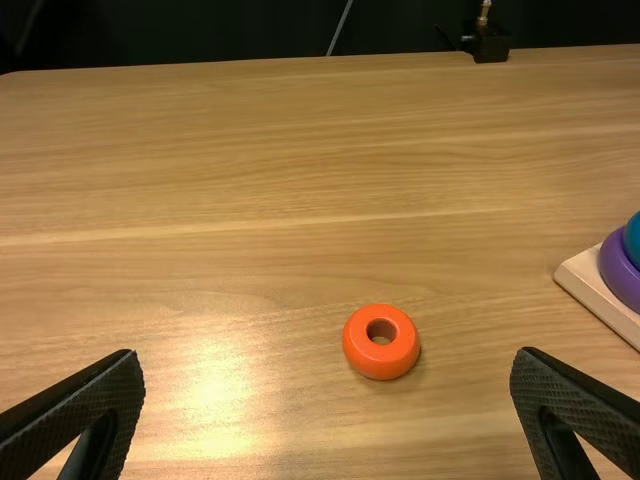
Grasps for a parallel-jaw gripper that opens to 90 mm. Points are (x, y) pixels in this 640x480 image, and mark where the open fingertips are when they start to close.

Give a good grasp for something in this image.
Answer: [[324, 338], [437, 361]]

